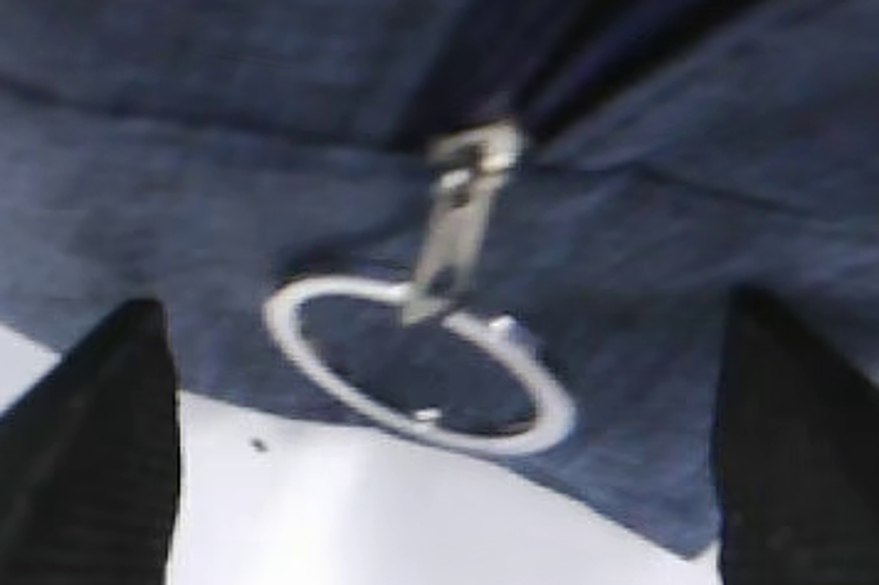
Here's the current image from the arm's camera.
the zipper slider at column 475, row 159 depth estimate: 0.097m.
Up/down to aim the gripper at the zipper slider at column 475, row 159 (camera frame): Up.
